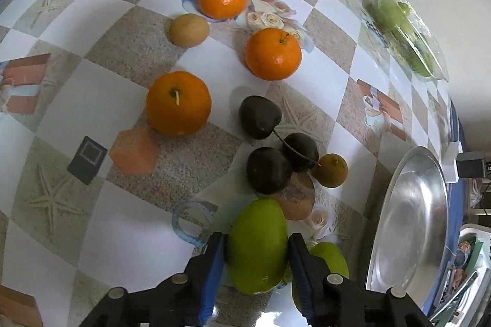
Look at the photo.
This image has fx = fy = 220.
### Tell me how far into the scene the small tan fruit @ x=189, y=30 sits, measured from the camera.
10.8 centimeters.

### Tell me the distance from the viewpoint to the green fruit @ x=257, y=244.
10.6 centimeters.

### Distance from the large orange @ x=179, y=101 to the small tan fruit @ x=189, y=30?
5.7 centimeters.

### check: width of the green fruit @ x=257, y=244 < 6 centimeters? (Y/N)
Y.

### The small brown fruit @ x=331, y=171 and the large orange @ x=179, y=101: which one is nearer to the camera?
The large orange.

